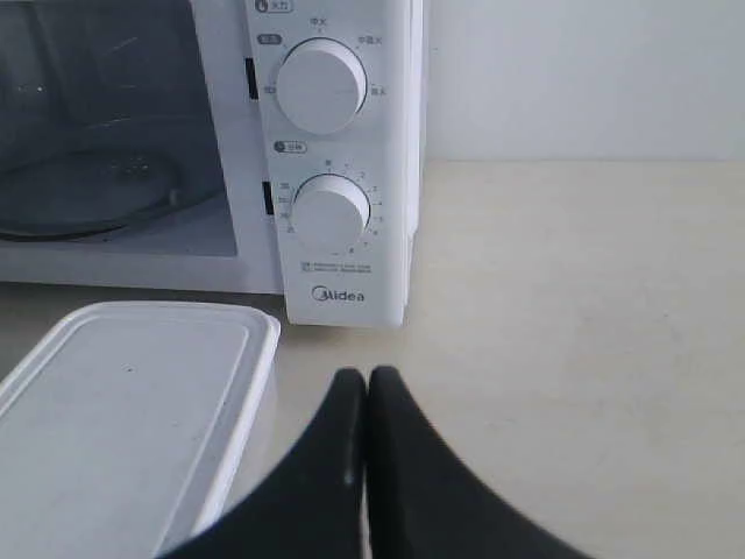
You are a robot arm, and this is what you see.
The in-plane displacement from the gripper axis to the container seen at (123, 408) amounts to 12.3 cm to the left and 10.4 cm down.
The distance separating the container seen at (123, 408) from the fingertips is 21.9 cm.
